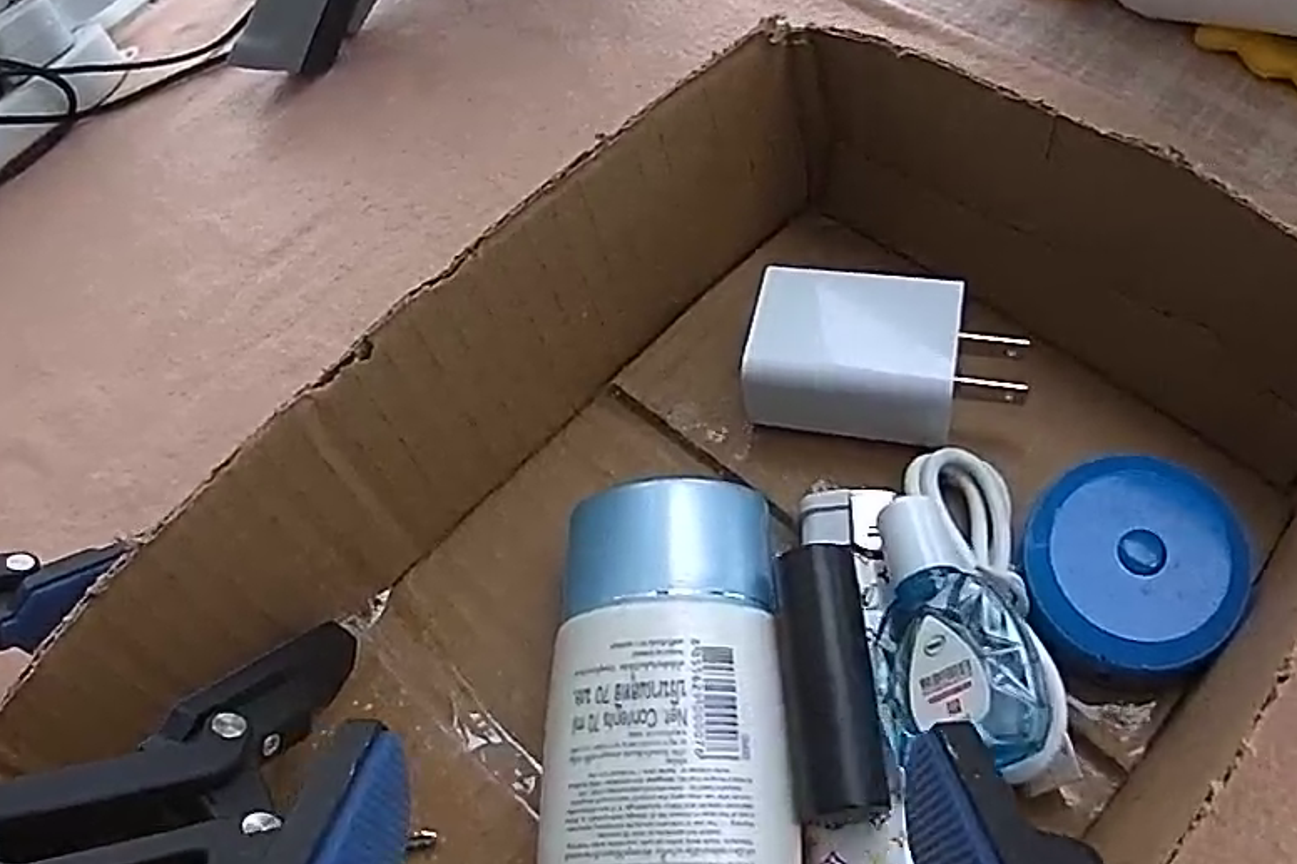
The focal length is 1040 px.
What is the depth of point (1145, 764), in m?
0.176
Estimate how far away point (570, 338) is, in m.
0.236
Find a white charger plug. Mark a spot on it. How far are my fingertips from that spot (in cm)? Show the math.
Where the fingertips would meet: pixel (659, 741), depth ≈ 12.9 cm
White charger plug: pixel (848, 350), depth ≈ 21.6 cm
Ahead = object depth - fingertip depth = 21.6 - 12.9 = 8.7 cm
Right of the fingertips ≈ 4.1 cm
Down from the fingertips ≈ -5.9 cm
Total distance = √(ahead² + right² + down²) = √(8.7² + 4.1² + (-5.9)²) = 11.3 cm
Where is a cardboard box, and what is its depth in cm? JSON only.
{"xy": [569, 358], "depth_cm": 23.9}
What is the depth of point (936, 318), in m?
0.216
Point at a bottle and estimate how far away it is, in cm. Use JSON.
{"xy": [671, 856], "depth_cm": 16.3}
